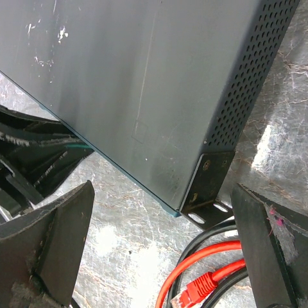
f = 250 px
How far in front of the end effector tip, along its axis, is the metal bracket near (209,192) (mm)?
12mm

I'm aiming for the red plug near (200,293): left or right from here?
Right

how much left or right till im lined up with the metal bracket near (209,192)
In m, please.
Right by 0.032m

